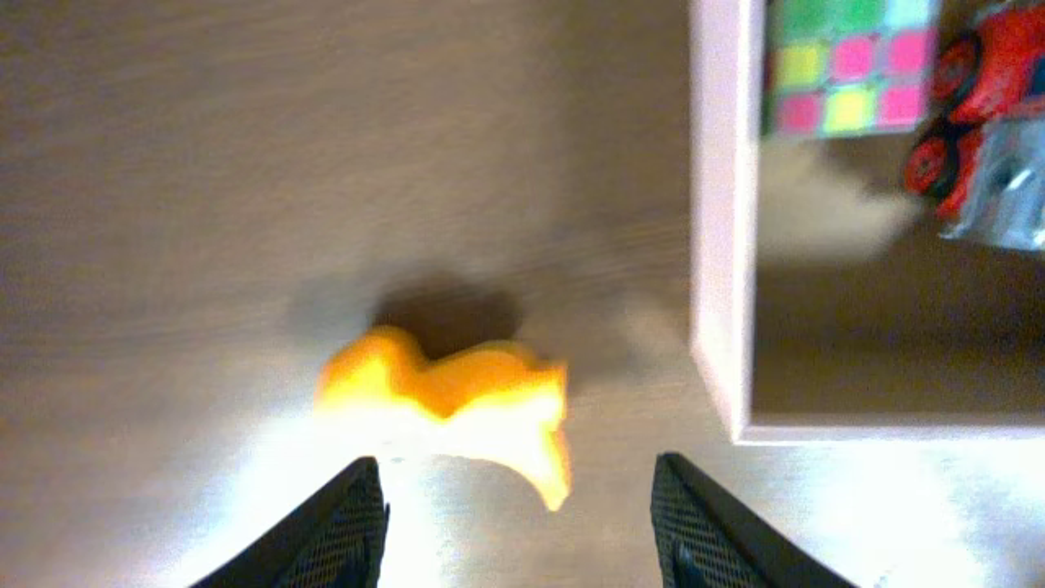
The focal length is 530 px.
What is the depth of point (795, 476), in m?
0.328
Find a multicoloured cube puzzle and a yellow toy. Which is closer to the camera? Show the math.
Multicoloured cube puzzle: at (851, 46), depth ≈ 21.0 cm
Yellow toy: at (474, 405), depth ≈ 28.1 cm
Comparison: 21.0 < 28.1
Closer: multicoloured cube puzzle
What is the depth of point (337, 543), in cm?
7.2
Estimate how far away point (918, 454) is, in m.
0.314
